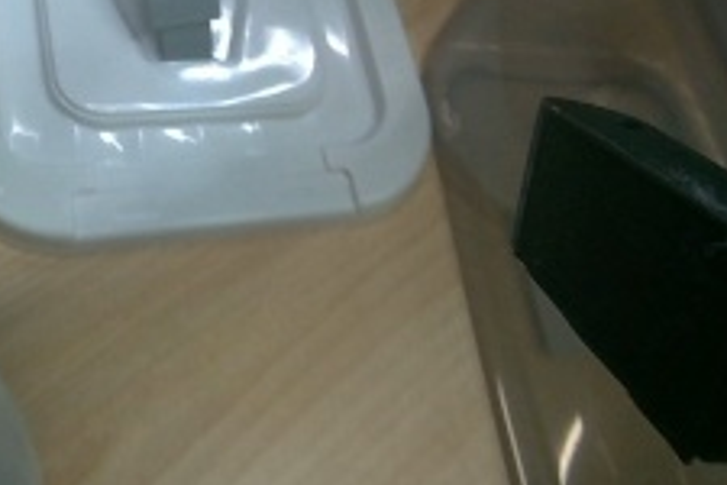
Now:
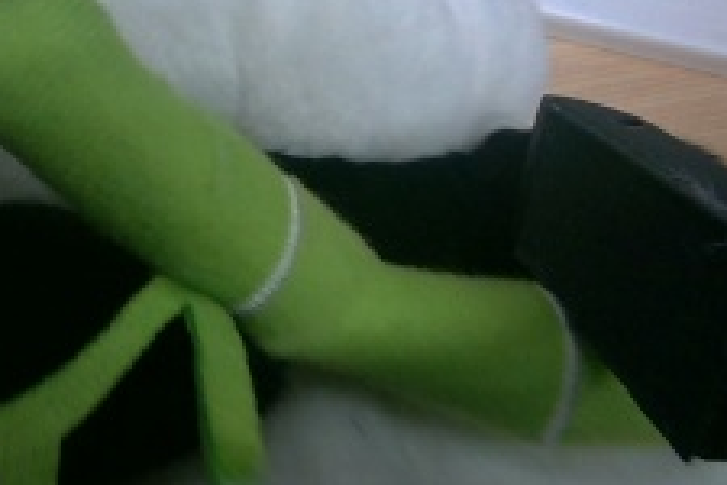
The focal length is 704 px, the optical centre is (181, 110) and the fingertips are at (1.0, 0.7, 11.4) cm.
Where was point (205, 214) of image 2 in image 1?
out of view
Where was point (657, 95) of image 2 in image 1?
[247, 278]
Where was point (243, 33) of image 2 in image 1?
out of view
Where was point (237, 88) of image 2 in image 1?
out of view
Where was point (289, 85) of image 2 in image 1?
out of view
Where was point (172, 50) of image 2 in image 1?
out of view
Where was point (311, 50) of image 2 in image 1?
out of view
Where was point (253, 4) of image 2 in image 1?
out of view
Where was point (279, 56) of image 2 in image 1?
out of view
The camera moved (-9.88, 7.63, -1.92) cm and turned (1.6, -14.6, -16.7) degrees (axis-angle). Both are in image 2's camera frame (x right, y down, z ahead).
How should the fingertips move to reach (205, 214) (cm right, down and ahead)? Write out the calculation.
Same point in image 1: out of view, so can't triangulate
Depth by eye ≈ 7.9 cm
Right of the camera = (x - centre x) * depth / focal length = (205 - 181) * 7.9 / 704 = 0.3 cm
Down from the camera = (y - centre y) * depth / focal length = (214 - 110) * 7.9 / 704 = 1.2 cm
Offset = (right, down, depth) - fingertips = (0.3, 1.2, 7.9) - (1.0, 0.7, 11.4) = (-0.7, 0.5, -3.5) cm
Between the fingers? maybe
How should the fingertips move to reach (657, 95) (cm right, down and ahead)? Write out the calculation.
Same point in image 1: (247, 278)
Lens distortion: small
With the camera's turn undone = (247, 278) rotated by (-1.6, 14.6, 16.7) degrees = (376, 347)
Shift in x = 376 - 657 = -281 px
Pixels from centre = 376 - 181 = 195 px
Depth = (focal length * move right - pixels from centre * move ahead) / shift = (704 * (-9.88) - 195 * (-1.92)) / (-281) = (-6955.52 - (-374.4)) / (-281) = -6581.12 / (-281) = 23.4 cm
Right of the camera ≈ 16.0 cm
Down from the camera ≈ -0.5 cm
Offset = (right, down, depth) - fingertips = (16.0, -0.5, 23.4) - (1.0, 0.7, 11.4) = (15.0, -1.2, 12.0) cm
Between the fingers? no
